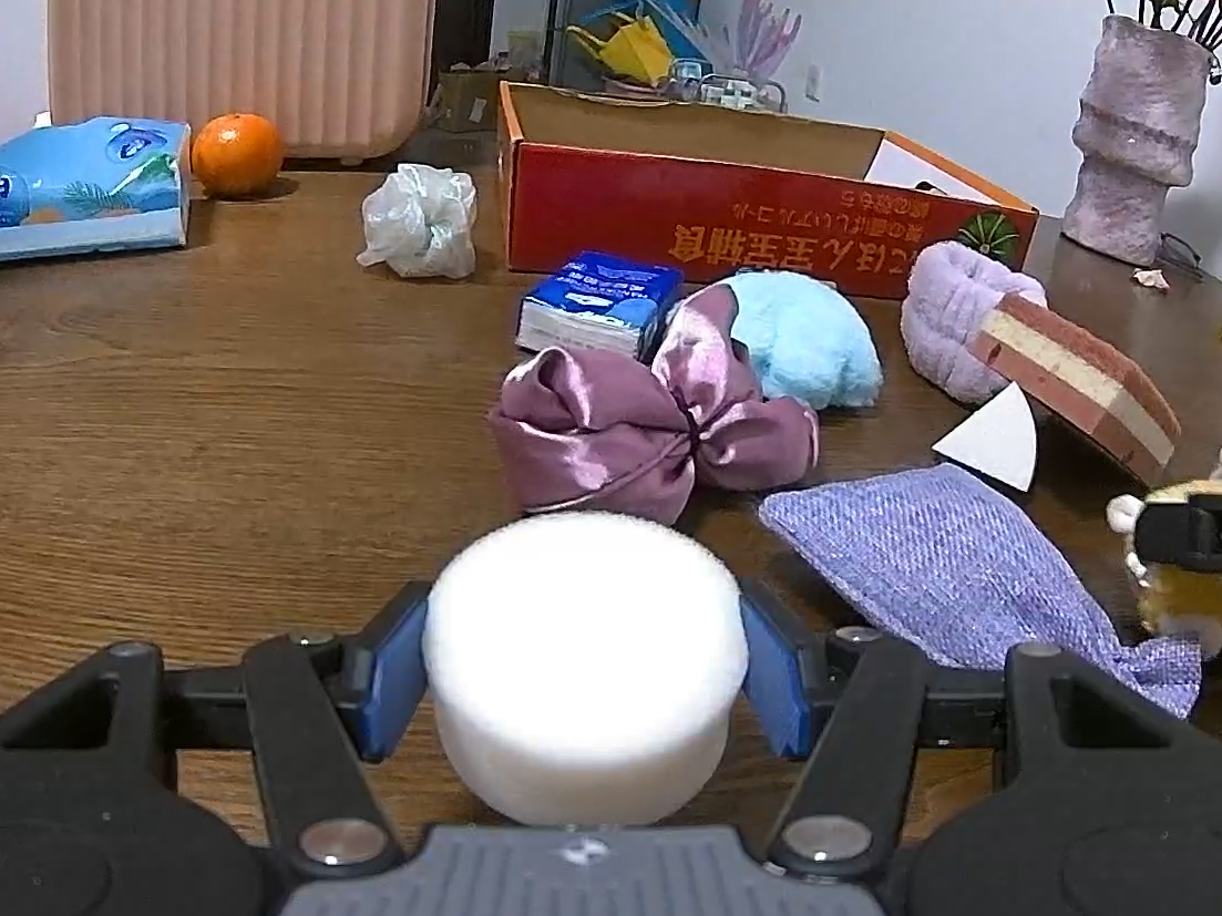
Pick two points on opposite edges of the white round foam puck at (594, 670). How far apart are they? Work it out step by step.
Real size ~ 4.9 cm
Edges: (425, 670), (747, 670)
Size in pixels = 747 - 425 = 322 px
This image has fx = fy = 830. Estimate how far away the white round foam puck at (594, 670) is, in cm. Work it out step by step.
Depth = focal length * real size / size in pixels = 830 * 4.9 / 322 = 12.6 cm
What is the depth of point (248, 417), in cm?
28.8
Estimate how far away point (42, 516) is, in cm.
22.1
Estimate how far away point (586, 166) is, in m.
0.41
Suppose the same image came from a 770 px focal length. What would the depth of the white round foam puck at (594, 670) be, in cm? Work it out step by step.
Depth = focal length * real size / size in pixels = 770 * 4.9 / 322 = 11.7 cm
